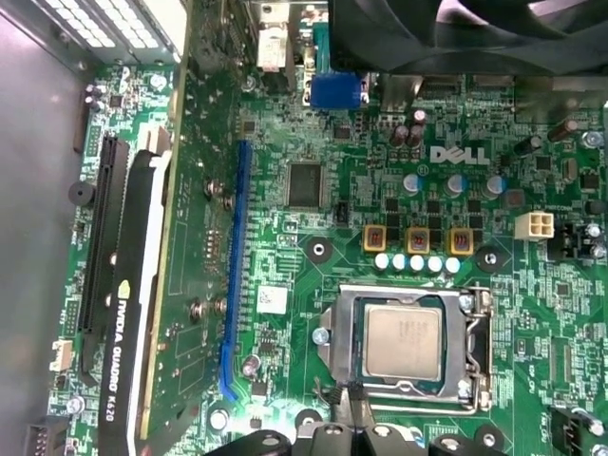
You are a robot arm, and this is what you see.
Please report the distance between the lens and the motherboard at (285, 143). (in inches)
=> 7.0
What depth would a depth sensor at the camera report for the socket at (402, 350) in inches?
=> 6.2
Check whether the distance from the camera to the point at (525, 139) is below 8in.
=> Yes
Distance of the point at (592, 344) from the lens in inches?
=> 6.2
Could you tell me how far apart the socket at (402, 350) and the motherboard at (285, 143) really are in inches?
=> 4.2
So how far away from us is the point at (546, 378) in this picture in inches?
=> 6.2
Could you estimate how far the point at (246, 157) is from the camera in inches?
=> 6.6
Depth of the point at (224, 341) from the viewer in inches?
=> 6.1
